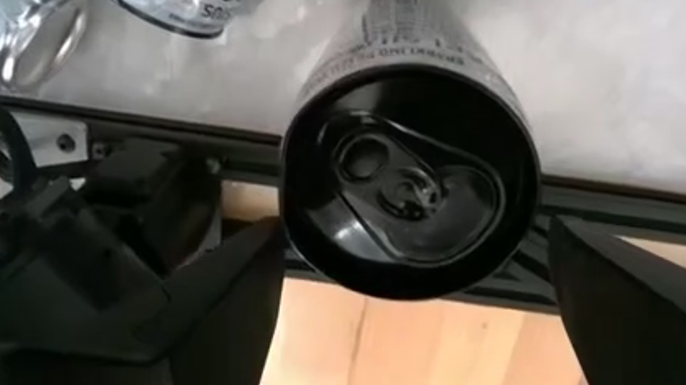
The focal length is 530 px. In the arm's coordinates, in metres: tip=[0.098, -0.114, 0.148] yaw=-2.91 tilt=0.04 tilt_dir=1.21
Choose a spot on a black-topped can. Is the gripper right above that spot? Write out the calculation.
Black-topped can: at (408, 180)
Where the gripper would land: (411, 223)
Gap right in the image ~ -0.001 m
Gap up in the image ~ 0.010 m
Image right, in the arm's axes = (cos(yaw), sin(yaw)) = (cos(-2.91), sin(-2.91)) = (-0.973, -0.230)
Image up, in the arm's axes = (-sin(yaw), cos(yaw)) = (0.230, -0.973)
Move = gap right * image right + gap up * image up = -0.001 * (-0.973, -0.230) + 0.010 * (0.230, -0.973) = (0.003, -0.010) m
New position = tip + move = (0.098, -0.114) + (0.003, -0.010) = (0.101, -0.124) m
Distance to move = sqrt(0.003**2 + (-0.010)**2) = 0.010 m
Lined up (within 0.02 m)? 0.010 < 0.02, so yes
